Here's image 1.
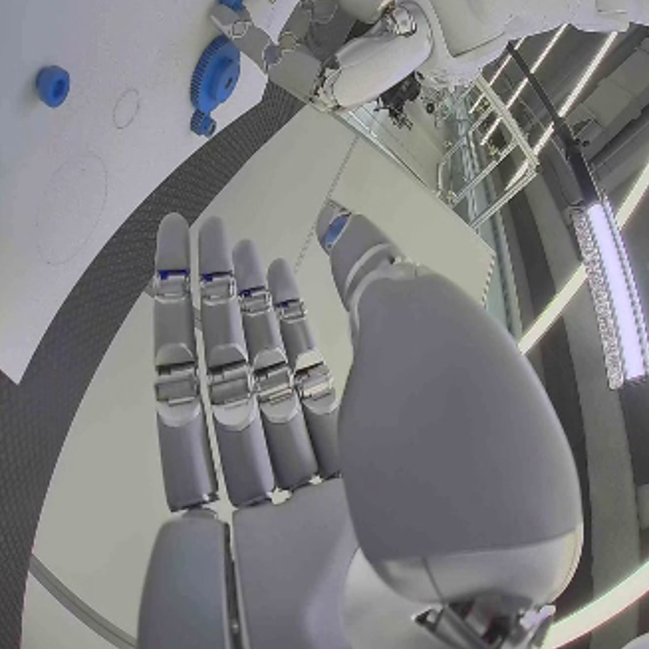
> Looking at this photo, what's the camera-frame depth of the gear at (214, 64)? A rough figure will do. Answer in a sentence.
The camera is 176 mm from the gear at (214, 64).
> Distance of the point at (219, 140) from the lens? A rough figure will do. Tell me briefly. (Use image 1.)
Close to 305 mm.
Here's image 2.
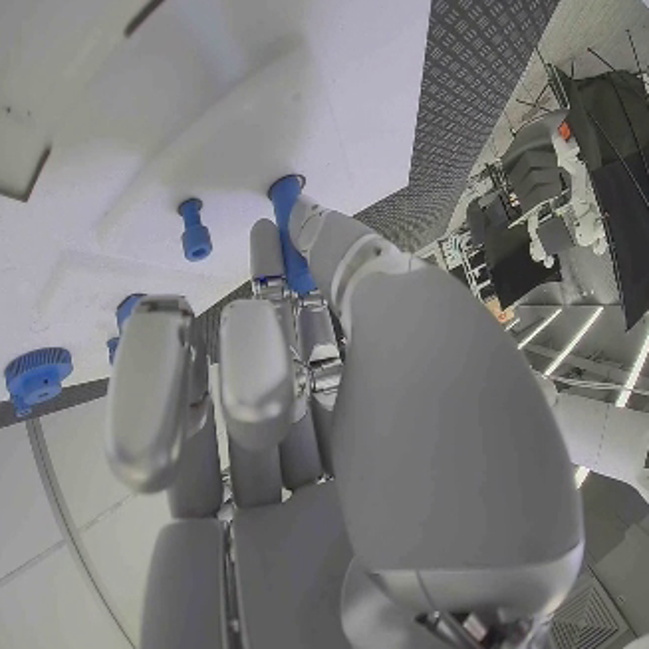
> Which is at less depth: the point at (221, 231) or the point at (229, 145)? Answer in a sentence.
Pretty sure it's the point at (229, 145).
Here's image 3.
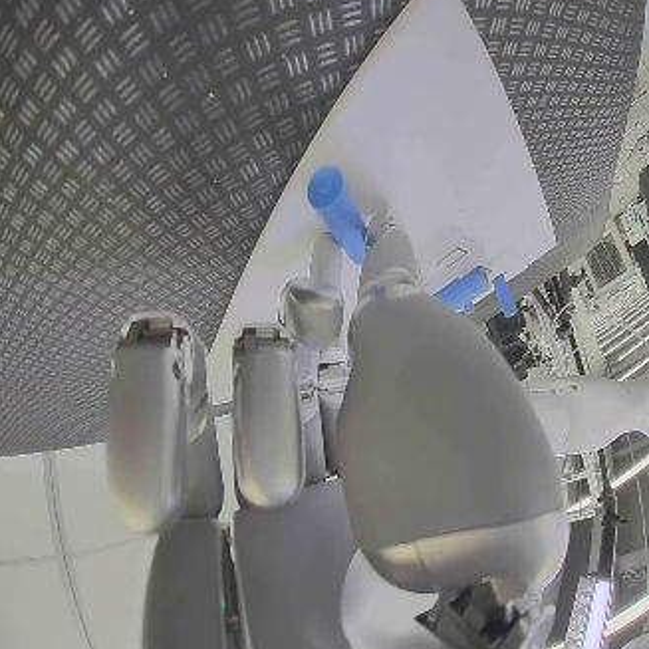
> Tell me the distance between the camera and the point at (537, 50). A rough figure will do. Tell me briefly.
About 60 mm from the camera.
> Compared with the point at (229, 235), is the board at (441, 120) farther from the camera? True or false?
False.
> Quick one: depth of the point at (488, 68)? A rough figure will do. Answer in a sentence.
It's 67 mm away.
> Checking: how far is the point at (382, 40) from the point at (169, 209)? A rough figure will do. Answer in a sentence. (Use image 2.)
It comes to 103 mm.
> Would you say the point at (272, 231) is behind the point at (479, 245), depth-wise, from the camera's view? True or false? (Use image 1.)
False.
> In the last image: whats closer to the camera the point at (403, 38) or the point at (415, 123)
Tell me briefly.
Closer: the point at (403, 38)
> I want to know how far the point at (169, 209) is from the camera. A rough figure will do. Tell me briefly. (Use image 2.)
Maybe 107 mm.
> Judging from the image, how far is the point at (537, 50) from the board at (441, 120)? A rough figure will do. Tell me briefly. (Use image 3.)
Approximately 49 mm.
